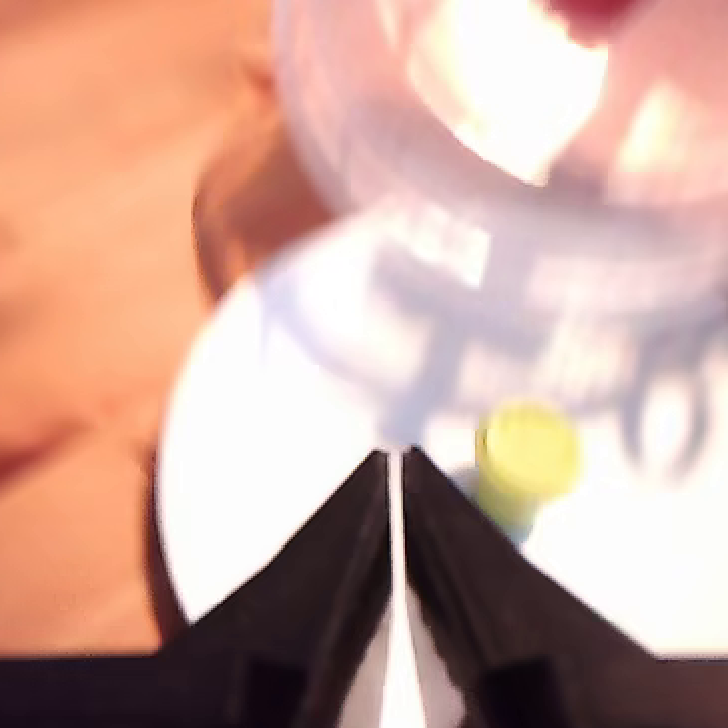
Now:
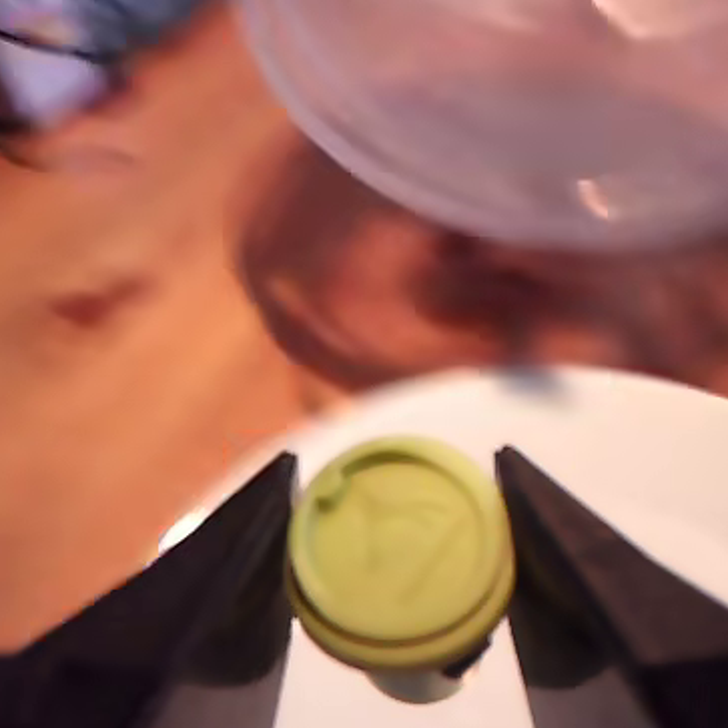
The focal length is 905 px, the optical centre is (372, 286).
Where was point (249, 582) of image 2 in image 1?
on the gripper
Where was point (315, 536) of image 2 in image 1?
moved
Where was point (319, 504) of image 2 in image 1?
moved
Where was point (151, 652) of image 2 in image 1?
on the gripper
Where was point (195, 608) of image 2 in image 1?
on the gripper
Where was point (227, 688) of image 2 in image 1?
on the gripper
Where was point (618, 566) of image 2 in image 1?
on the gripper
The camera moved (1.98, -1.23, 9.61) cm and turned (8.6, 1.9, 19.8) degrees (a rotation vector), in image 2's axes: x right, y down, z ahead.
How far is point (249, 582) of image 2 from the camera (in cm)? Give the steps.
Same point in image 1: it moves with the camera, so can't triangulate
Depth ≈ 9.9 cm
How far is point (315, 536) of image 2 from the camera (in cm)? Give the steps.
Same point in image 1: it moved, so can't triangulate
Depth ≈ 11.0 cm
